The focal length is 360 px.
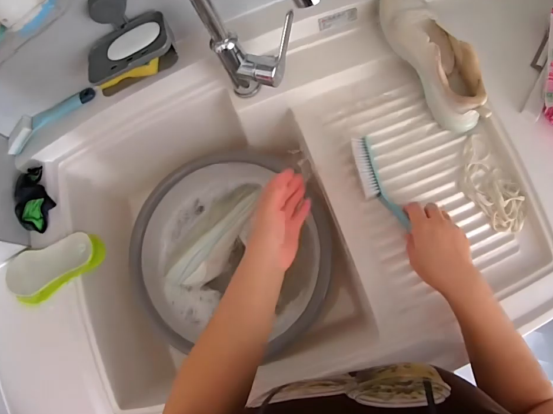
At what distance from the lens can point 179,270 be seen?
0.674 metres

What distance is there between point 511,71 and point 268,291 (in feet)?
1.699

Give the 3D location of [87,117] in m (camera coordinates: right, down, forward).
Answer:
(-0.353, -0.166, 0.592)

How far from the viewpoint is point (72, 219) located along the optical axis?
596mm

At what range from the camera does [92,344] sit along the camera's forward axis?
53.5cm

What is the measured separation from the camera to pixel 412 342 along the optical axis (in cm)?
43.9

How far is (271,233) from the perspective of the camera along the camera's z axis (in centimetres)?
43.3

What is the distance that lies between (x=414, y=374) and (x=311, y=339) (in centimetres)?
32.4

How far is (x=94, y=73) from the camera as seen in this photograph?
452 mm

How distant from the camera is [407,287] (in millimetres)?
467

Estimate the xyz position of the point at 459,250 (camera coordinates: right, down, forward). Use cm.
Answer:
(21.2, 5.1, 38.0)

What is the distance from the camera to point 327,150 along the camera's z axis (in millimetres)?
532

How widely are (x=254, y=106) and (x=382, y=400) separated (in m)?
0.478

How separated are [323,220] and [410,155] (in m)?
0.171

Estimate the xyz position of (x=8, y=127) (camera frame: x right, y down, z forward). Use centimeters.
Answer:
(-53.3, -15.6, 55.7)

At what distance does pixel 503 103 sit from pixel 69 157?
78.8 centimetres

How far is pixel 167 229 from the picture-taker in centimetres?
70.7
